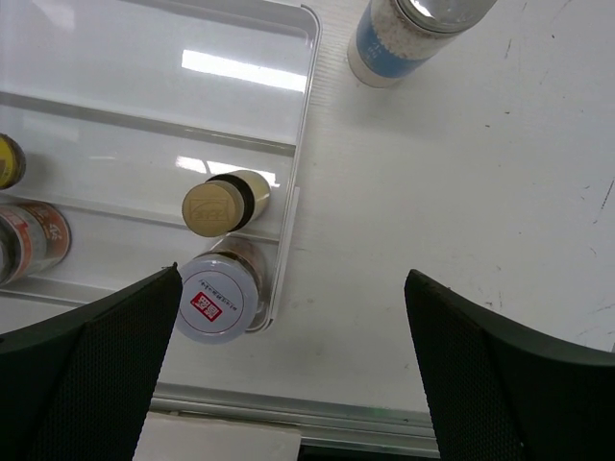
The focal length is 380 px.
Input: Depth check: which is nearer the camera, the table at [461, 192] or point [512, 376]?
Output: That's point [512, 376].
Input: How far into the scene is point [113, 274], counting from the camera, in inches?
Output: That's 13.7 in.
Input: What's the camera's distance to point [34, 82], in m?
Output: Roughly 0.316 m from the viewpoint.
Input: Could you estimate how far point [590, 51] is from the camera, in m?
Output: I'd estimate 0.341 m.
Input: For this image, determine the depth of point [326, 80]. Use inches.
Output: Roughly 13.1 in from the viewpoint.
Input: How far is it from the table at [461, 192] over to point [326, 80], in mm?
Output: I'd say 164 mm.
